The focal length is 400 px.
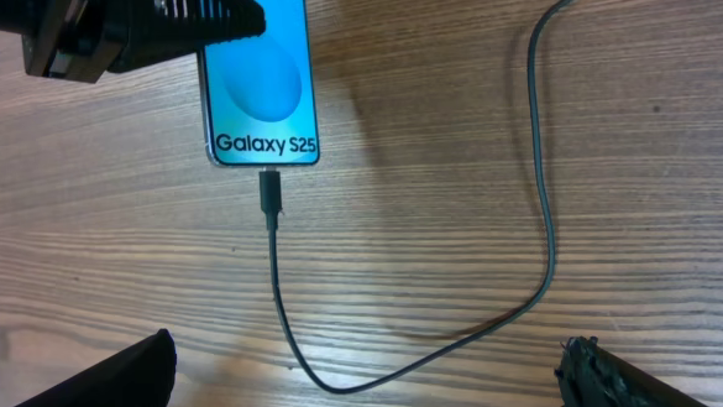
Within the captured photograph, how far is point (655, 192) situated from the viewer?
0.760ft

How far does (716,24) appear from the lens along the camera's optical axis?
0.212 meters

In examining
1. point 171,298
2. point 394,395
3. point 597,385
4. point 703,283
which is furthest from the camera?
point 171,298

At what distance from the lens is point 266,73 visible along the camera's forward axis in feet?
0.754

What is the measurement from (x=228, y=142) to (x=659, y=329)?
11.00 inches

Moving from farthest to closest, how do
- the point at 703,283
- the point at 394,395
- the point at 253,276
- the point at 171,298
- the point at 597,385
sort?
1. the point at 171,298
2. the point at 253,276
3. the point at 394,395
4. the point at 703,283
5. the point at 597,385

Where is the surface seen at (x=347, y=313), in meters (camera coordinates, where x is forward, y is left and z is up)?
(0.312, 0.010, -0.086)

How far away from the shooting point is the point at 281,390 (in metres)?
0.345

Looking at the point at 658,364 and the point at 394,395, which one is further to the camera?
the point at 394,395

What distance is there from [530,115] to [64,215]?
1.425 feet

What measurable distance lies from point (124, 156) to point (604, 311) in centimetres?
40.2

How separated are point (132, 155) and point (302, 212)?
17.3 centimetres

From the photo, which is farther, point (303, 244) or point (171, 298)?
point (171, 298)

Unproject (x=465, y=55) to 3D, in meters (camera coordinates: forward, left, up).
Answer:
(0.256, -0.066, 0.095)

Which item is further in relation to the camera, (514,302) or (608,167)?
(514,302)

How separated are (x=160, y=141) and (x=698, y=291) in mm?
405

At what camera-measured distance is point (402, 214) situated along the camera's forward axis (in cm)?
28.5

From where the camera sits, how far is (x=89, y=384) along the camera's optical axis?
6.8cm

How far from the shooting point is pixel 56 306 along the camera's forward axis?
1.400 ft

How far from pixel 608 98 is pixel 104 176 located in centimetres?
41.2

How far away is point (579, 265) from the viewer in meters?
0.251

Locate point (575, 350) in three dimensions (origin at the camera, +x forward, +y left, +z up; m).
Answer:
(0.088, -0.048, -0.033)

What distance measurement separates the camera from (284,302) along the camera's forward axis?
1.080 feet
